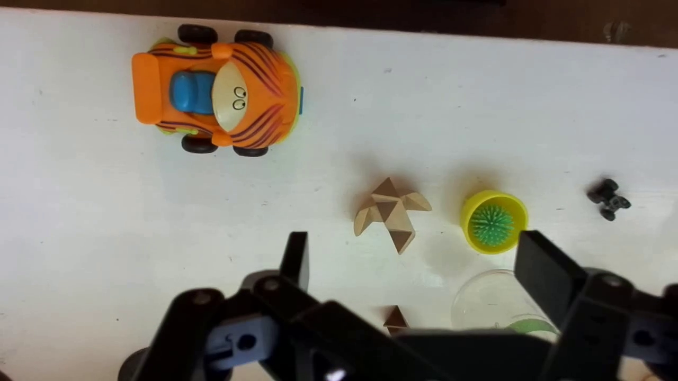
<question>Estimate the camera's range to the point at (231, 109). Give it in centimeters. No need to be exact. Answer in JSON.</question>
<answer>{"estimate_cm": 27}</answer>
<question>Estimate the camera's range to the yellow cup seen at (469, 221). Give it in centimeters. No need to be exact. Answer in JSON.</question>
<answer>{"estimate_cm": 35}</answer>
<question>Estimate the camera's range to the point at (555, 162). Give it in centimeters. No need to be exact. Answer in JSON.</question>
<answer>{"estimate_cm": 36}</answer>
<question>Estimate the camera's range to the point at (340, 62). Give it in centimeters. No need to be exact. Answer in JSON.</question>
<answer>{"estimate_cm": 32}</answer>
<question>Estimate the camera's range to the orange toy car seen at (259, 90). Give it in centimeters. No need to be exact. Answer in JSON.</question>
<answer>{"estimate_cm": 27}</answer>
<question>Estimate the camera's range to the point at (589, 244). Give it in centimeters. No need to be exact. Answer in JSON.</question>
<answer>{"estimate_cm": 39}</answer>
